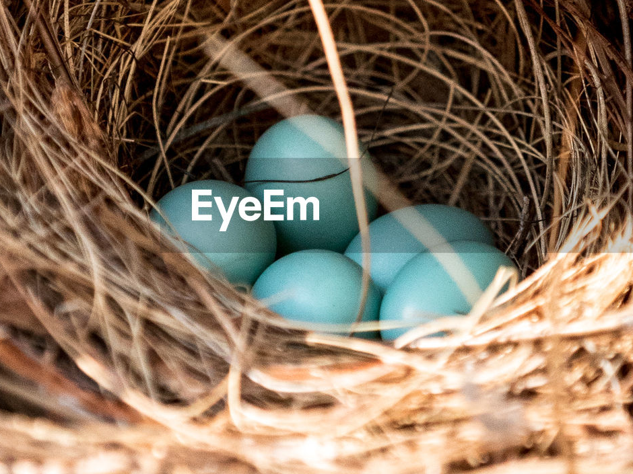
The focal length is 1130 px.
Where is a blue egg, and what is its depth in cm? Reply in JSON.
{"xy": [405, 241], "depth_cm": 17.0}
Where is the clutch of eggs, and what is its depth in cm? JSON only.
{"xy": [329, 239], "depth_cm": 17.9}
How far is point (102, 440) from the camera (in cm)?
12.5
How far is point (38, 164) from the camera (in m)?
0.148
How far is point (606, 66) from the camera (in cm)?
15.9
